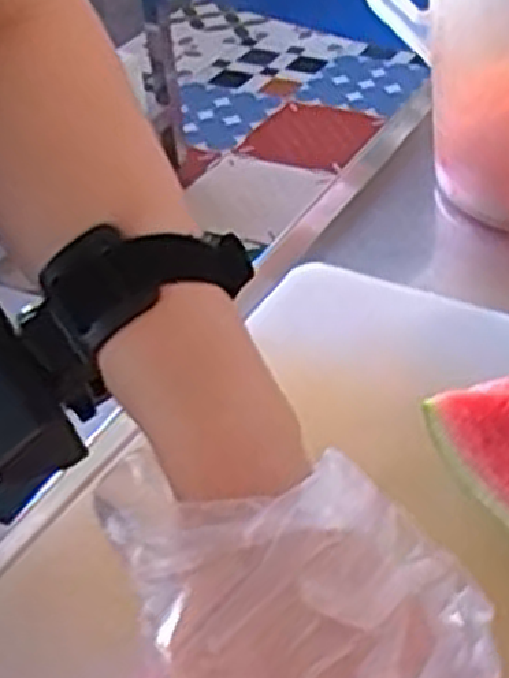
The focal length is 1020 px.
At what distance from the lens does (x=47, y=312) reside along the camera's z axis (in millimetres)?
378

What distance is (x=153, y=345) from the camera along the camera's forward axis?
350mm

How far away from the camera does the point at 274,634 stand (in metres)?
0.294

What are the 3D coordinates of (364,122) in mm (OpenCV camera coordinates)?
(290, -574, 2646)

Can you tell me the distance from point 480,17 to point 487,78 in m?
0.041

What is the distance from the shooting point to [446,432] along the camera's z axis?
18.39 inches

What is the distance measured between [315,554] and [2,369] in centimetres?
13.6

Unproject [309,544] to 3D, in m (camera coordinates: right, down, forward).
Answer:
(0.017, 0.060, 0.313)

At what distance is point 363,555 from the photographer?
1.068ft

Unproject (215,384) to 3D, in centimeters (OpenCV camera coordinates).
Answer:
(-1.2, 1.4, 34.9)

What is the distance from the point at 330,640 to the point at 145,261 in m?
0.139

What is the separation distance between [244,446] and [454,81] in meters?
0.391

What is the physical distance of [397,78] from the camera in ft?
9.390

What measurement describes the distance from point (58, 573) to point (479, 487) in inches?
7.65

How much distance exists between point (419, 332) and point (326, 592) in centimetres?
32.5

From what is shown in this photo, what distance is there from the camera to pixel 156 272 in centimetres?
35.7

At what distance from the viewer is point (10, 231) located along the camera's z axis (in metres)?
0.396

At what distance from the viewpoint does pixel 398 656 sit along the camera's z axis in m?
0.299
